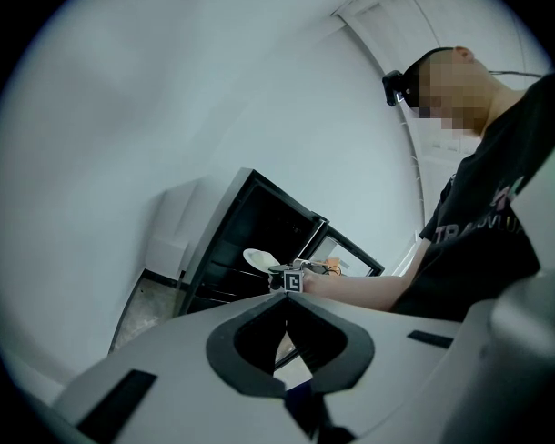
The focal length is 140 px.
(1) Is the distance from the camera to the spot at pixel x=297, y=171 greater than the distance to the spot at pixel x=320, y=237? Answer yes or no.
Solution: Yes
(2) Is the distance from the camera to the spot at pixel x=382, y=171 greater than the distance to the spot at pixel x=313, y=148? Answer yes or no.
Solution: Yes
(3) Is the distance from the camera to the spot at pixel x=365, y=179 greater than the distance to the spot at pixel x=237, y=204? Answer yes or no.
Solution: Yes
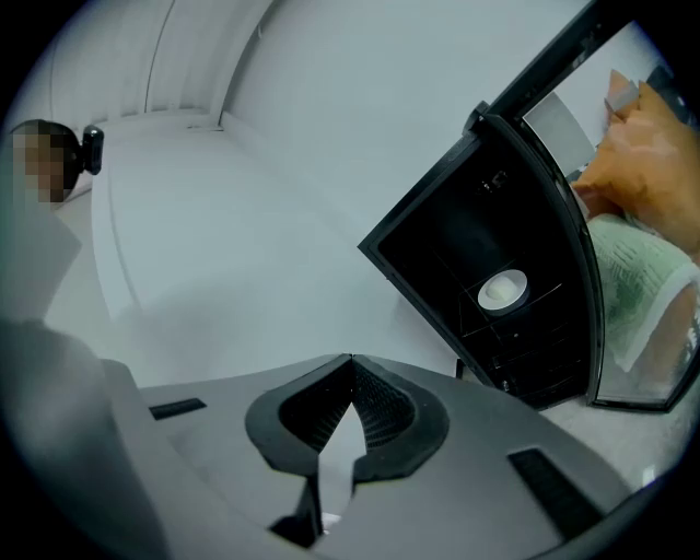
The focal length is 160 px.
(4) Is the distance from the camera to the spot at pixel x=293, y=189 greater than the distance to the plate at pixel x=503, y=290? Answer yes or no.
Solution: Yes
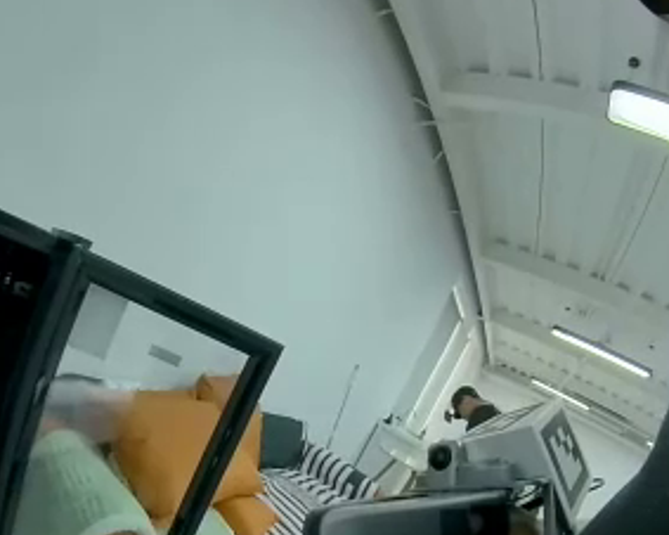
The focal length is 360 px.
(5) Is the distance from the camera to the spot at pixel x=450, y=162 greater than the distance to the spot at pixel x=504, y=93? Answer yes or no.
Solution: Yes
